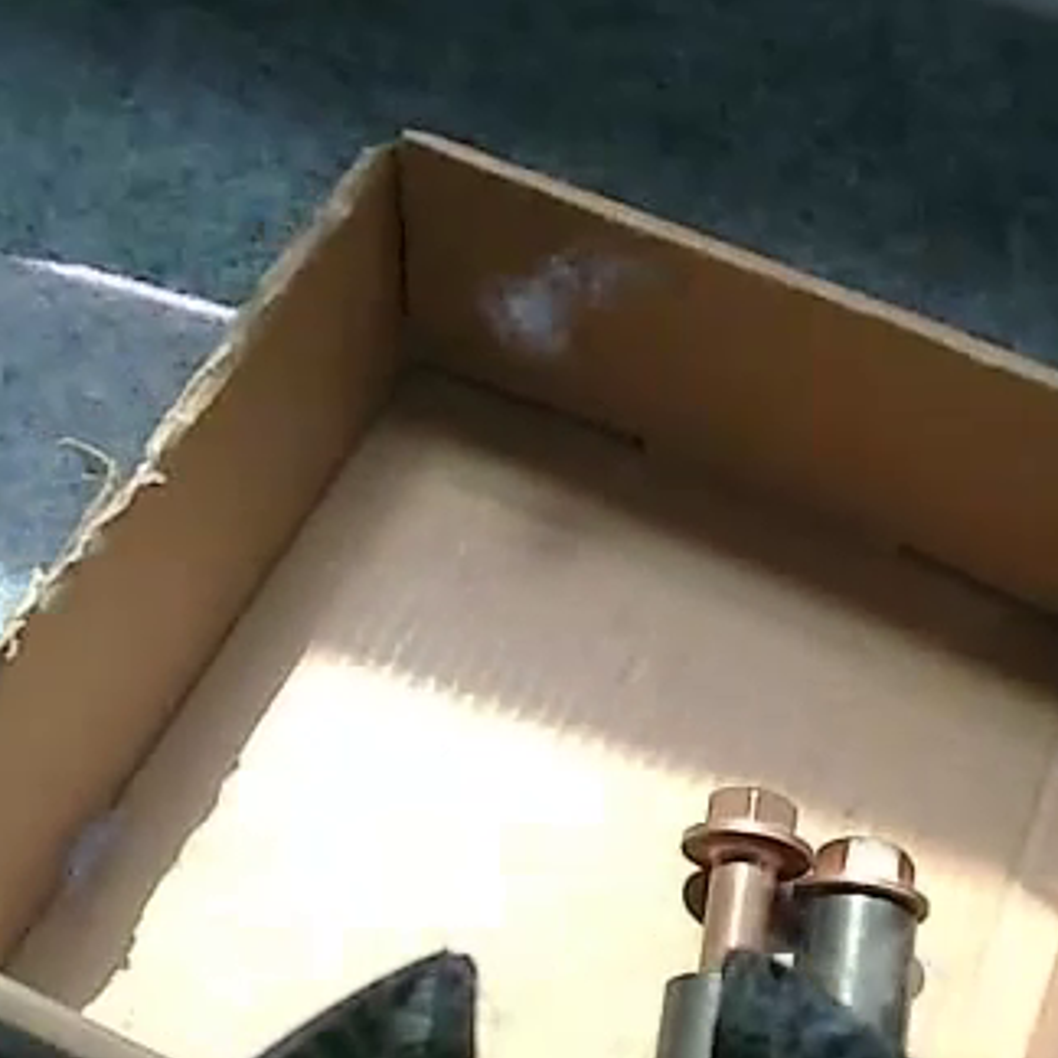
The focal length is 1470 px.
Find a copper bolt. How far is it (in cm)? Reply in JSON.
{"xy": [742, 847], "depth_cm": 22.7}
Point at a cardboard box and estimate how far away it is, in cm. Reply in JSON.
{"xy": [556, 520], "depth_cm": 27.1}
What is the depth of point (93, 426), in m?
0.278
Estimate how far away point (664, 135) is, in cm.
32.3
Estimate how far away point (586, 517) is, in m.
0.272
